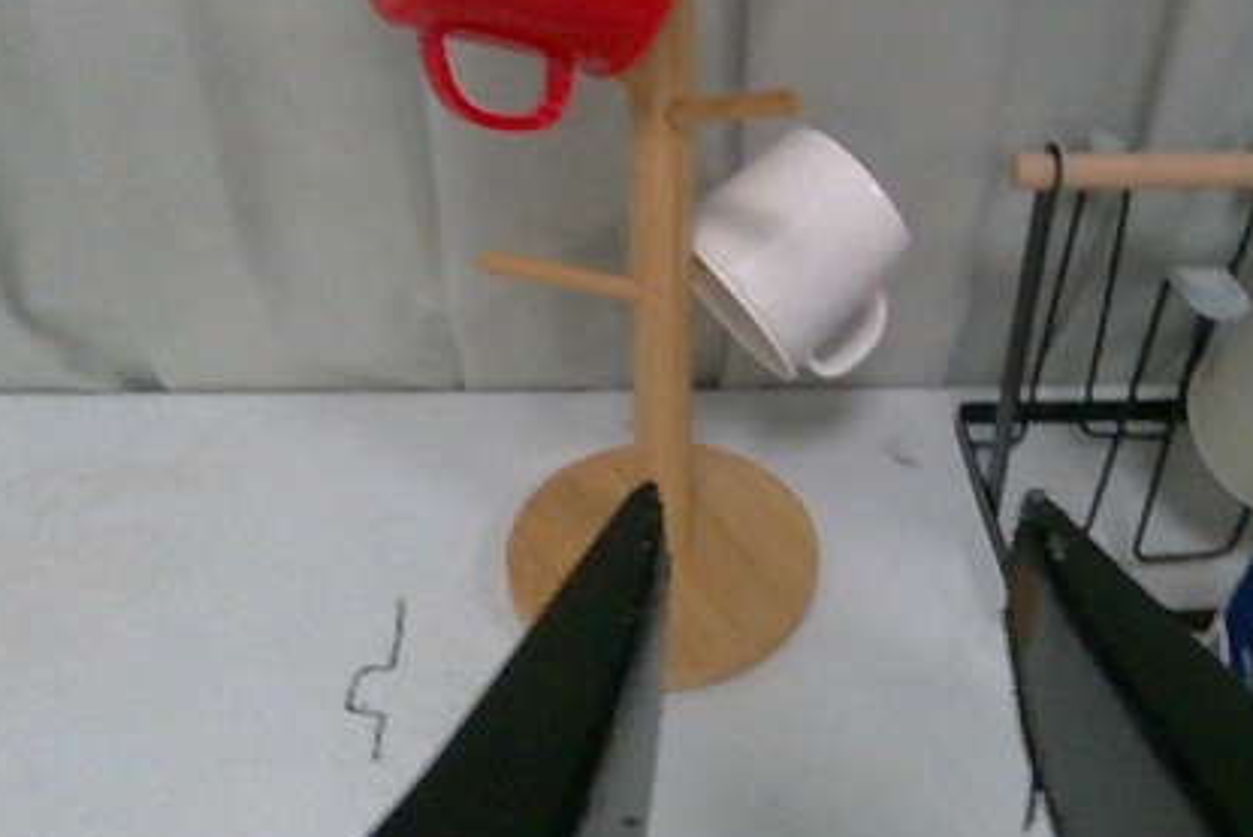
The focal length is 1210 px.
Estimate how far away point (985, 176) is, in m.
0.505
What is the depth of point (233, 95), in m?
0.466
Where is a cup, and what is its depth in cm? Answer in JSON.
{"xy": [798, 240], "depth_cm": 41.9}
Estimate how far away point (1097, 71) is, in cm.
48.9
